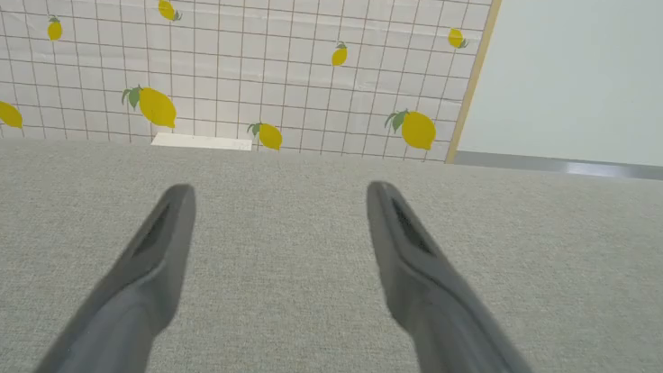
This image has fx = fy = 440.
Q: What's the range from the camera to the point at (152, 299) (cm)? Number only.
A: 8.1
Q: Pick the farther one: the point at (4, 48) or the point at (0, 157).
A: point at (4, 48)
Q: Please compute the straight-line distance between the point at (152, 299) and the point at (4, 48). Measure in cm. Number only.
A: 106.3
